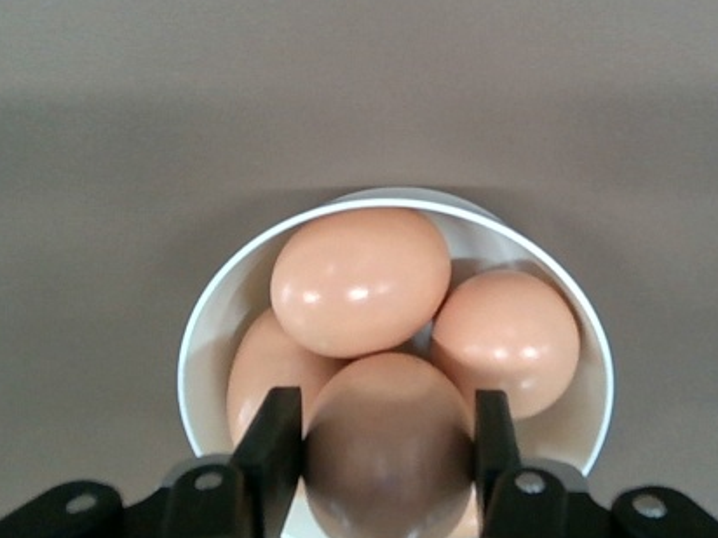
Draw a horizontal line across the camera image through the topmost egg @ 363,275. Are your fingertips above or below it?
The fingertips appear below the topmost egg @ 363,275 in the camera image.
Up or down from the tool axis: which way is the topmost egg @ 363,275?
Shift up.
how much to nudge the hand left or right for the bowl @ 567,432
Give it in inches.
2.0 inches right, approximately.
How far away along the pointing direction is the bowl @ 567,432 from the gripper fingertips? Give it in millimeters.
Something like 33 millimeters.
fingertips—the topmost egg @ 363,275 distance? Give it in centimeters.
Around 3.9 centimeters to the topmost egg @ 363,275.
